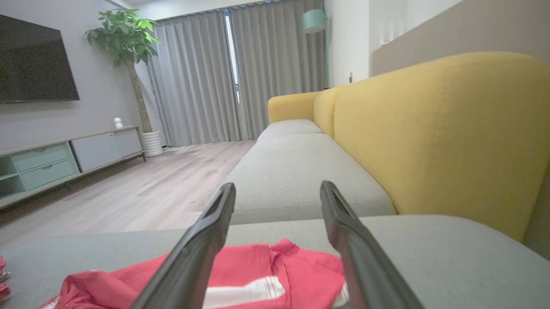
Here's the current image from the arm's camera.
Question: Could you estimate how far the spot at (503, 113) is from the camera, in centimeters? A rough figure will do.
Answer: 42 centimeters from the camera.

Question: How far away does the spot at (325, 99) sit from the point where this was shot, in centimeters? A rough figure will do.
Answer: The spot at (325, 99) sits about 176 centimeters away.

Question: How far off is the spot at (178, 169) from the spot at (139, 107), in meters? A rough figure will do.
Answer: approx 1.38 meters

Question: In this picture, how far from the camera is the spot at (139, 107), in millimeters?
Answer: 2967 millimeters.

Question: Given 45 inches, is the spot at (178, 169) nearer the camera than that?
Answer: No.

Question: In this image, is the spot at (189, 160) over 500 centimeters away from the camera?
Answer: No.

